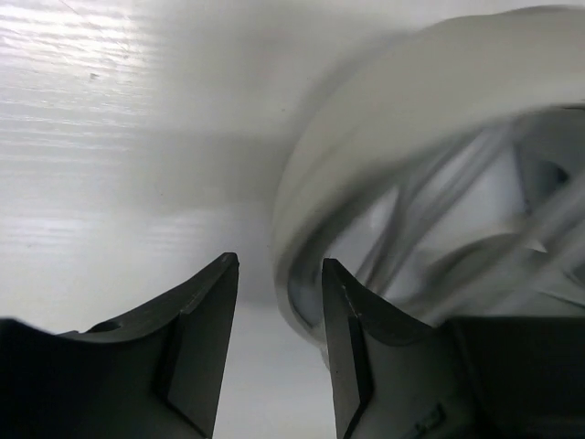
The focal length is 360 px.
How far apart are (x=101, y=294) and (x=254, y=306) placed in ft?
0.268

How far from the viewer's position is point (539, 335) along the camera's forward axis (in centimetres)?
3.3

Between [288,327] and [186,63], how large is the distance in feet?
0.520

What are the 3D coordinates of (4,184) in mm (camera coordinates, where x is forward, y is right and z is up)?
(151, -122, 16)

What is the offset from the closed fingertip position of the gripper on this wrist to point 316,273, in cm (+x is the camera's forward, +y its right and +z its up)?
(1.2, 1.7, -0.6)

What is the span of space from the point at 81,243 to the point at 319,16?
0.152 metres

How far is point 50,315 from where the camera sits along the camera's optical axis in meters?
0.180

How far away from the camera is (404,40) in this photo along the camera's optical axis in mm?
171

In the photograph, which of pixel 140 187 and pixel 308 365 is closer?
pixel 140 187

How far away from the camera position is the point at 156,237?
17.8 cm

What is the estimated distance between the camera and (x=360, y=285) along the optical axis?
0.336ft

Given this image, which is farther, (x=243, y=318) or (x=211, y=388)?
(x=243, y=318)

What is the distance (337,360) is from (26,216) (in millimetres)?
150

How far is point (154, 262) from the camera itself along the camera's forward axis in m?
0.183

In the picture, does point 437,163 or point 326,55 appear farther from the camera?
point 437,163

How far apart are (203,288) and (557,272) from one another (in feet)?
0.734

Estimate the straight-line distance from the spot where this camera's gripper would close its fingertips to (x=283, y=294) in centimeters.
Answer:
1.9

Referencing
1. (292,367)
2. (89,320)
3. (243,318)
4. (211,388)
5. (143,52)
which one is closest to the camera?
(211,388)

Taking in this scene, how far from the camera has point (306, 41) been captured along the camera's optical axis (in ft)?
0.526

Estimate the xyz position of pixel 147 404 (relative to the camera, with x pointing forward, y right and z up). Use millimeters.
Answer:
(65, -27, -33)

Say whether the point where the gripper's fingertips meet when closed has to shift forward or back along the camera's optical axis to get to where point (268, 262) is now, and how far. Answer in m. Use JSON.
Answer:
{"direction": "forward", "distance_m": 0.052}

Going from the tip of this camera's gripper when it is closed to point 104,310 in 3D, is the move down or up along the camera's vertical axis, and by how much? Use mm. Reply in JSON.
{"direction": "down", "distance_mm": 29}

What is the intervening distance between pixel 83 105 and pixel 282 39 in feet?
0.291

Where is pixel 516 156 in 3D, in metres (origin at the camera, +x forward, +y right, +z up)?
(0.210, 0.133, 0.039)

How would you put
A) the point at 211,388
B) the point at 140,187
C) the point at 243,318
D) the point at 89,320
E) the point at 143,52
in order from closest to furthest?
the point at 211,388
the point at 143,52
the point at 140,187
the point at 89,320
the point at 243,318

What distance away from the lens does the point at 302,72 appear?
165 millimetres

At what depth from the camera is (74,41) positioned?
13.8cm
